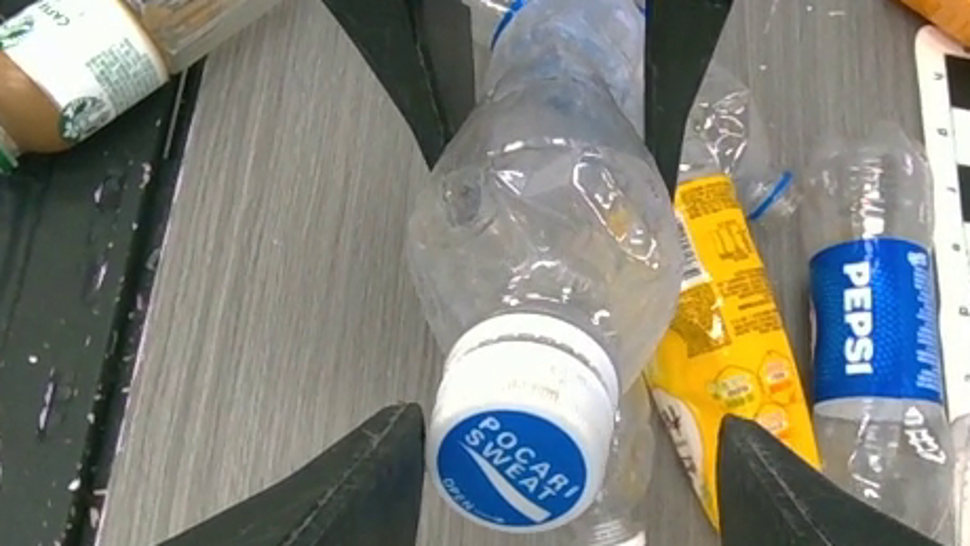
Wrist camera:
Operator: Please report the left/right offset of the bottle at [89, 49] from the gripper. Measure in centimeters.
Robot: Approximately 19.9 cm to the left.
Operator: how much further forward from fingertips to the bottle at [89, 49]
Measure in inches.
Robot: 9.5 in more.
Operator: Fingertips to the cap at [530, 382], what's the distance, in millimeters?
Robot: Looks like 12 mm.
